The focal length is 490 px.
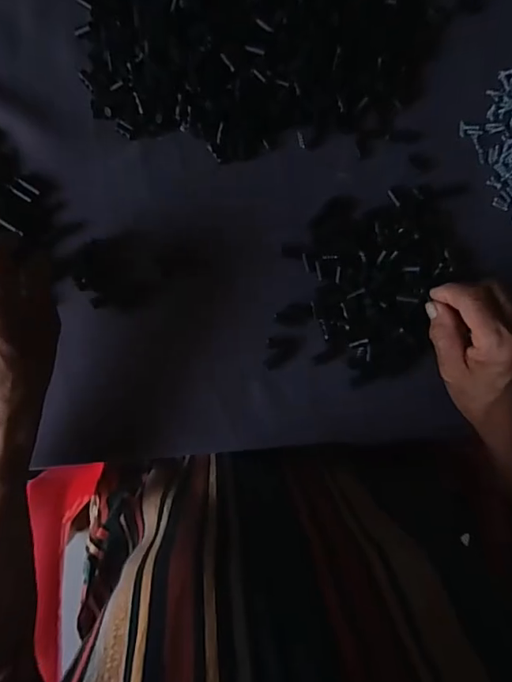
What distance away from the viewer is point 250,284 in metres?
0.408

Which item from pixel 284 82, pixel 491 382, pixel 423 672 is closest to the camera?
pixel 423 672

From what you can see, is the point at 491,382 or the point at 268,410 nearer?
the point at 491,382

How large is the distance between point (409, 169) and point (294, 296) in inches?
6.18

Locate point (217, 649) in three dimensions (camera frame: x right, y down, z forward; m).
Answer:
(-0.017, 0.133, 0.218)

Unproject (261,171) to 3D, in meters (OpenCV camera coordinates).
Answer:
(0.005, -0.147, 0.417)

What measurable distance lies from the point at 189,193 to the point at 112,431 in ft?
0.667

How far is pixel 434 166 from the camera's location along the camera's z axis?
436 millimetres

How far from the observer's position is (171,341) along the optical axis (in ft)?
1.320

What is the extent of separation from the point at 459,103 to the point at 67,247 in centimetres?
37.2

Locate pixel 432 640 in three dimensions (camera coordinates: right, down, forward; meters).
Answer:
(0.081, 0.137, 0.231)

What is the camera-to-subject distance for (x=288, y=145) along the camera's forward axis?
42.3 centimetres

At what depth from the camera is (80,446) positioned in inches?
14.87

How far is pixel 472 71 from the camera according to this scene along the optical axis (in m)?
0.444

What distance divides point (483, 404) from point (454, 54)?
320mm

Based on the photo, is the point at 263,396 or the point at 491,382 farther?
the point at 263,396

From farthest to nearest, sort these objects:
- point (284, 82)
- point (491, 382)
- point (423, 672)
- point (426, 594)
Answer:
point (284, 82)
point (491, 382)
point (426, 594)
point (423, 672)

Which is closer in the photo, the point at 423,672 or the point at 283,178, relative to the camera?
the point at 423,672

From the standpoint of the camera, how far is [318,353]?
416 millimetres

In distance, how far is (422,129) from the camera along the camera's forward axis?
0.437m

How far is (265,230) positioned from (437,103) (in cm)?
20.2

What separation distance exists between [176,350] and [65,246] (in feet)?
0.404

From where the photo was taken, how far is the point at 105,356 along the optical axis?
1.296 ft
